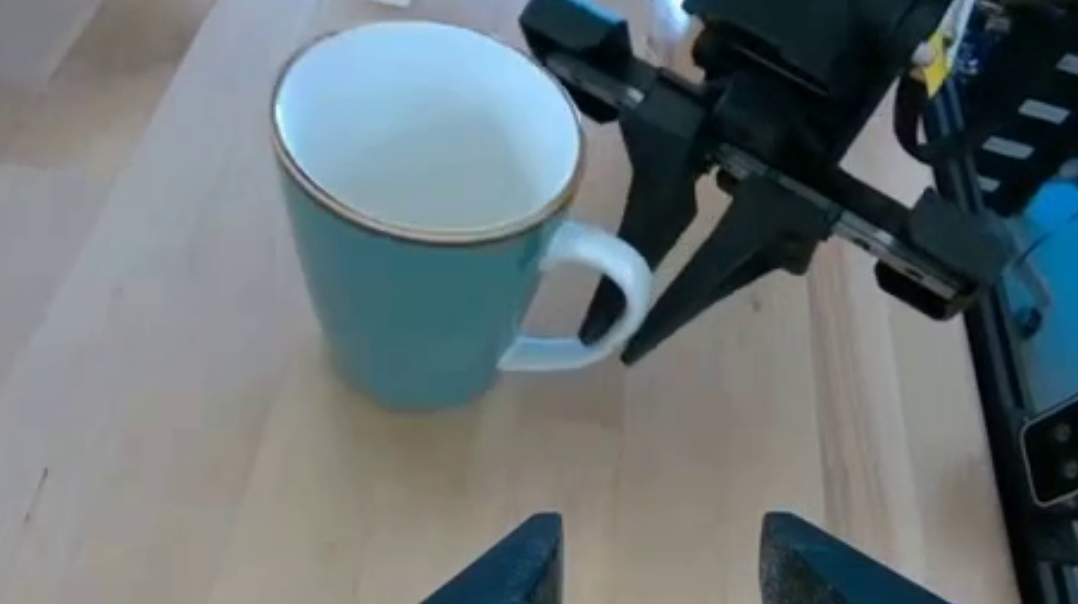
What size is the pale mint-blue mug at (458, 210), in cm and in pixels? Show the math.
Physical size ~ 13.0 cm
Opposite edges: (401, 21), (506, 370)
Size in pixels = sqrt((506 - 401)**2 + (370 - 21)**2) = 364 px
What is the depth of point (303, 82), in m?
0.219
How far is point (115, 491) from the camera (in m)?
0.279
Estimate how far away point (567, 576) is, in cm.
30.3
